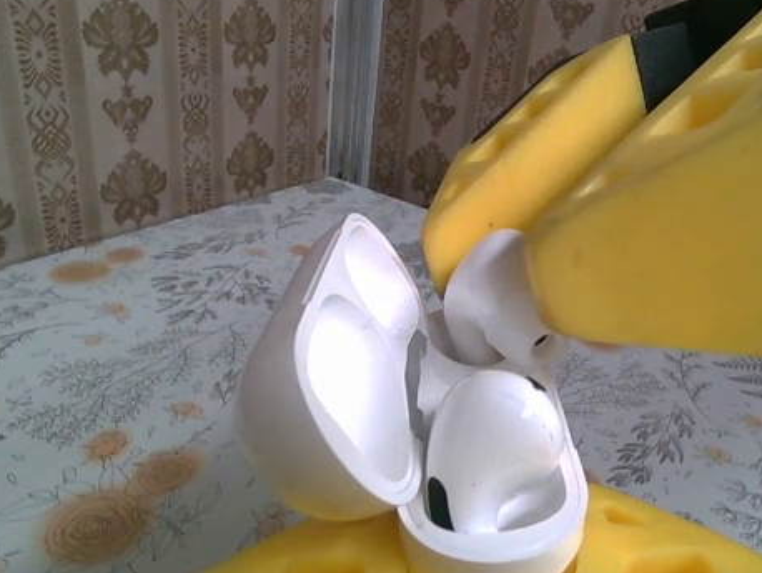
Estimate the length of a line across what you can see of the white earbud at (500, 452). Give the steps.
True size ~ 1.5 cm
Endpoints: (426, 452), (561, 452)
Size in the image = 561 - 426 = 135 px
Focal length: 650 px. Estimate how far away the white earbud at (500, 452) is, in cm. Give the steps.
Distance from the camera = focal length * true size / size in the image = 650 * 1.5 / 135 = 7.2 cm
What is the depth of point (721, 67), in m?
0.088
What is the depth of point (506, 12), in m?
0.686
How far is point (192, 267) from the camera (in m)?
0.530
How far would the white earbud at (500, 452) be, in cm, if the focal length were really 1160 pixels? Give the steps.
Distance from the camera = focal length * true size / size in the image = 1160 * 1.5 / 135 = 12.9 cm
